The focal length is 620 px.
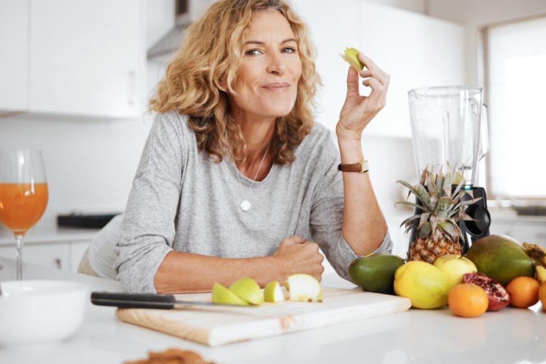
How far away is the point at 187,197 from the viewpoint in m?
1.57

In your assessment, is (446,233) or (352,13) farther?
(352,13)

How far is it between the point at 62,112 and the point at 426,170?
7.74 feet

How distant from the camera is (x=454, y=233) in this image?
3.85ft

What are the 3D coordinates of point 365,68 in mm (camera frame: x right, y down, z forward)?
(220, -268, 1467)

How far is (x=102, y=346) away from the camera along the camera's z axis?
2.58ft

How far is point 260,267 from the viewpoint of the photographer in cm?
125

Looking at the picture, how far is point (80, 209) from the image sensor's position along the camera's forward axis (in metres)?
3.53

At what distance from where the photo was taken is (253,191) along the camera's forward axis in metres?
1.64

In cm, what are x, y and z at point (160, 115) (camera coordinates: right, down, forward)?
(-29, -17, 161)

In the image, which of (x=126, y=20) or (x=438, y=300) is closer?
(x=438, y=300)

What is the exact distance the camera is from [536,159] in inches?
175

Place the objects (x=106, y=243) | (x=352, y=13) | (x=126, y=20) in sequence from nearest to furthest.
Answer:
(x=106, y=243), (x=126, y=20), (x=352, y=13)

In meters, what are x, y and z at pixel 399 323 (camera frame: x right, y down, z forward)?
(0.19, 0.21, 0.93)

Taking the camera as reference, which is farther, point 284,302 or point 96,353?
point 284,302

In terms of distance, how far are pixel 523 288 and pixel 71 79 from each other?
2.67 metres

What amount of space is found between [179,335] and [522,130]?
13.9 feet

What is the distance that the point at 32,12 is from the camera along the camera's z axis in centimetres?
304

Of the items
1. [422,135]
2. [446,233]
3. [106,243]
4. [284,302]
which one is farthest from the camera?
[106,243]

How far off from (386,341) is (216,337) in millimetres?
227

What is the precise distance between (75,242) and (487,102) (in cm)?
337

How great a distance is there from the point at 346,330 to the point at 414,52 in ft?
12.9

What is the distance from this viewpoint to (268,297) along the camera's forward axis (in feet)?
3.19
